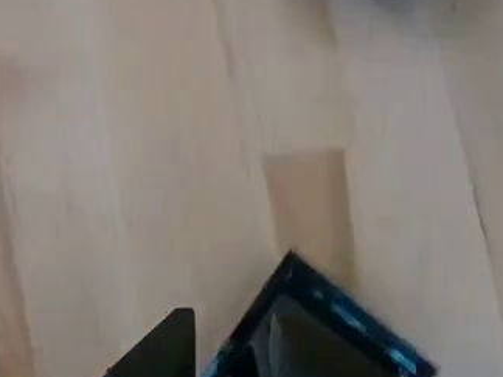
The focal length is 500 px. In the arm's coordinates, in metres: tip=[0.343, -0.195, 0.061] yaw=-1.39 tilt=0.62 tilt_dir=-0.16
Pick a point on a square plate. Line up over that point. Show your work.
Square plate: pixel (319, 371)
Going straight down, the gripper lands at: (190, 346)
Gap right in the picture ≈ 0.002 m
Gap up in the picture ≈ -0.007 m
Picture right, in the arm's axes = (cos(yaw), sin(yaw)) = (cos(-1.39), sin(-1.39)) = (0.180, -0.984)
Picture up, in the arm's axes = (-sin(yaw), cos(yaw)) = (0.984, 0.180)
Move = gap right · picture right + gap up · picture up = 0.002 · (0.180, -0.984) + (-0.007) · (0.984, 0.180) = (-0.007, -0.003) m
Goal = tip + move = (0.343, -0.195) + (-0.007, -0.003) = (0.336, -0.198) m
Length of the move = √((-0.007)² + (-0.003)²) = 0.008 m
Lined up to begin with (within 0.02 m)? 0.008 < 0.02, so yes
